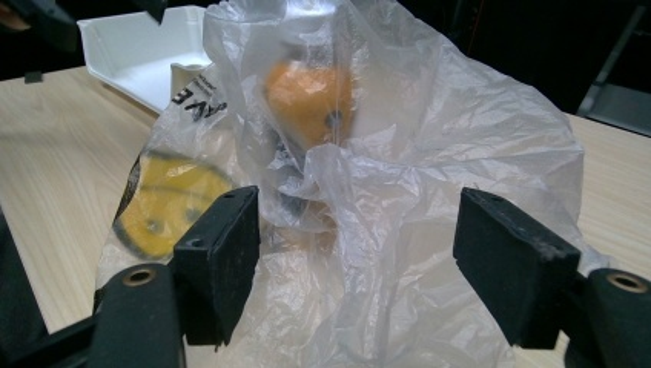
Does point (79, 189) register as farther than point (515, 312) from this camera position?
Yes

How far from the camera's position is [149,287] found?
0.060m

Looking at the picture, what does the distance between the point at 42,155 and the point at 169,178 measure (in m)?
0.225

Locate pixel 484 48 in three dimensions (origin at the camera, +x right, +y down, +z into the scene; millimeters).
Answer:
(724, -618, 1508)

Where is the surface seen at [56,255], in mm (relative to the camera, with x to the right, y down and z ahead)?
(-200, 53, 247)

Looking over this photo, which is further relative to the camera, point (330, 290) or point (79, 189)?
point (79, 189)

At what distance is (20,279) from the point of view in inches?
9.03

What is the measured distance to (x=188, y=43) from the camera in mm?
604

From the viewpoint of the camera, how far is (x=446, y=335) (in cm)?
19.5

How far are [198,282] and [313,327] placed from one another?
156 mm

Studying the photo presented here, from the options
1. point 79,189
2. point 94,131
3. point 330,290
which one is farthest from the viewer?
point 94,131

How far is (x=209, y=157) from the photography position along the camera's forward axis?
0.240 metres

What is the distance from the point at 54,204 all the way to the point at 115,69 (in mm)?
322

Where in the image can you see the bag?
[415, 175]

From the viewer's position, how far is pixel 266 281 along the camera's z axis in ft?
0.751

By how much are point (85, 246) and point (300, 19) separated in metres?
0.232

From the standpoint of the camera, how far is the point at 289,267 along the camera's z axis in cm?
23.8

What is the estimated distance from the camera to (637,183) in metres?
0.343
